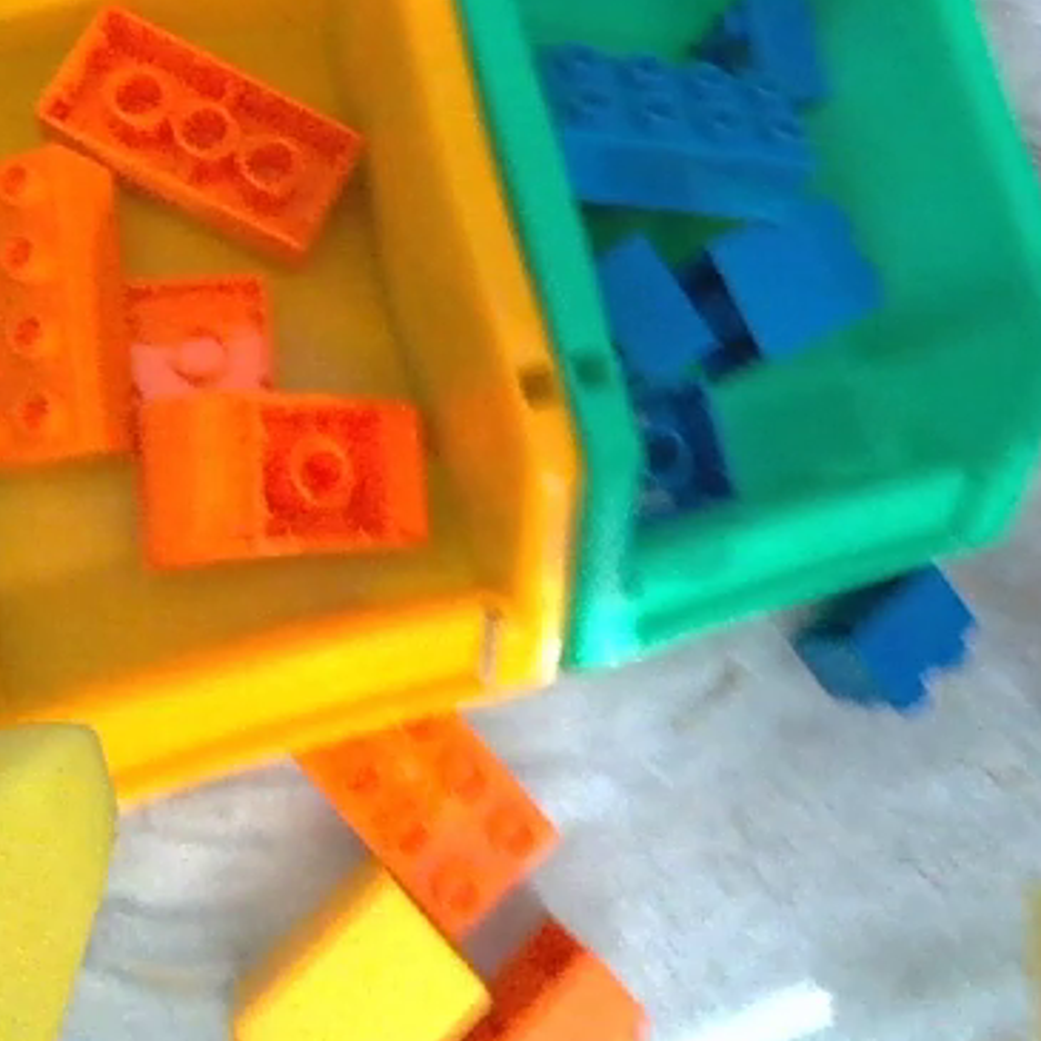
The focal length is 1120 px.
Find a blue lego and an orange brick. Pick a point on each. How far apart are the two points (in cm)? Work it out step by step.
Blue lego: pixel (896, 634), depth ≈ 26.6 cm
Orange brick: pixel (186, 129), depth ≈ 25.0 cm
Offset in the image plane ≈ 20.1 cm
Depth offset = 26.6 − 25.0 = 1.6 cm
Distance = √(offset in the image plane² + depth offset²) = √(20.1² + 1.6²) = 20.2 cm
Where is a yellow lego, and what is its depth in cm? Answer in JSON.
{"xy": [366, 979], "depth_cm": 21.7}
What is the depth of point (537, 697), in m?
0.269
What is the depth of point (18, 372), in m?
0.220
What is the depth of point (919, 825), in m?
0.291
